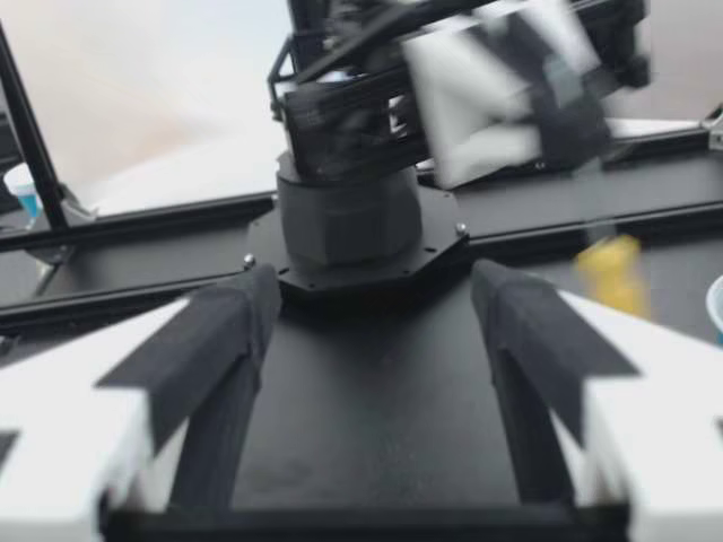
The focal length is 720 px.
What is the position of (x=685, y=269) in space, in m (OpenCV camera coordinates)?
(0.271, -0.010, 0.596)

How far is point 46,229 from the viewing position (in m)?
0.788

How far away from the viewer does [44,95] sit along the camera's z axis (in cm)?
74.7

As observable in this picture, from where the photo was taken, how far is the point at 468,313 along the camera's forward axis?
574 mm

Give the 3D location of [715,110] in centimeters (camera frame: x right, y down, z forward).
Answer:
(39.7, -19.1, 79.7)

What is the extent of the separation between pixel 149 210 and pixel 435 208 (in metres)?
0.329

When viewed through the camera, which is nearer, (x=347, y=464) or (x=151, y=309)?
(x=347, y=464)

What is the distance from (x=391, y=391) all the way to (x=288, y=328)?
0.124 meters

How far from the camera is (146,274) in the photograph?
0.707 meters

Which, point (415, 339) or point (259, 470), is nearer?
point (259, 470)

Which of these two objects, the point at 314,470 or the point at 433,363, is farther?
the point at 433,363

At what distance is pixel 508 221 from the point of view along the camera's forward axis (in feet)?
2.333

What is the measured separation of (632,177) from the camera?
2.515ft

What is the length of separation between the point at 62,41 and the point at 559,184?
0.537 metres

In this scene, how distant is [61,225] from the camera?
0.788 meters

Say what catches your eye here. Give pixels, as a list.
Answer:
- handle [611, 271]

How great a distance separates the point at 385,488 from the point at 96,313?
0.349m

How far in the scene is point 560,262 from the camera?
0.631 meters
